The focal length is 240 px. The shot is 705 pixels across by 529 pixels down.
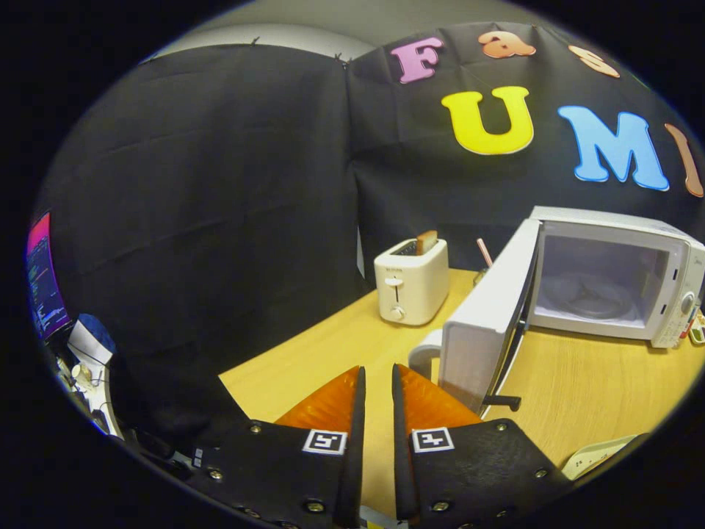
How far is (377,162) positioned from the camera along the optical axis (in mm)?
923

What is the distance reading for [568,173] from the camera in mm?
439

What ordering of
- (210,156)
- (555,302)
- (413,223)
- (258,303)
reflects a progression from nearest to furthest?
(555,302)
(210,156)
(258,303)
(413,223)

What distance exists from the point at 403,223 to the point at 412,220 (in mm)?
45

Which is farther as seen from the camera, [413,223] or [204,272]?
[413,223]

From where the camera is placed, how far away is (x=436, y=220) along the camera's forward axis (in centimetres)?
83.6

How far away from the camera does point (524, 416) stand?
19.1cm

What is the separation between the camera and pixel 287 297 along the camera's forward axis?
0.858m

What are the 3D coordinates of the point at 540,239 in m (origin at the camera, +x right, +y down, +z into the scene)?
(0.298, -0.051, 0.299)

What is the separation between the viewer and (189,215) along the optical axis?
59.0 centimetres

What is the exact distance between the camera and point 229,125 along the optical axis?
60.0cm

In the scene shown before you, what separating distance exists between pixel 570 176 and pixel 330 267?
0.955 metres

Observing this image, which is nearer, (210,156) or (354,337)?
(354,337)

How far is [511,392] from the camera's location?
24.4cm

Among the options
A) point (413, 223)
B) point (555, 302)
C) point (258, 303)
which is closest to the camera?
point (555, 302)

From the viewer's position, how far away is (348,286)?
1.058 metres

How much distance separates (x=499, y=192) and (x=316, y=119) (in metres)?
0.771

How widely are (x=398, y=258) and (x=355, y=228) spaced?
1.907 feet

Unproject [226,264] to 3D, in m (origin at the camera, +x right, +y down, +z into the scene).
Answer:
(-0.405, -0.005, 0.697)

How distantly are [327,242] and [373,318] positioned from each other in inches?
19.11

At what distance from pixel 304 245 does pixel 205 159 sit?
51.4 centimetres

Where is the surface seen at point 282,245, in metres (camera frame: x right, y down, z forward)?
(-0.249, -0.077, 0.824)

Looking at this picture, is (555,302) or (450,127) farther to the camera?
(450,127)
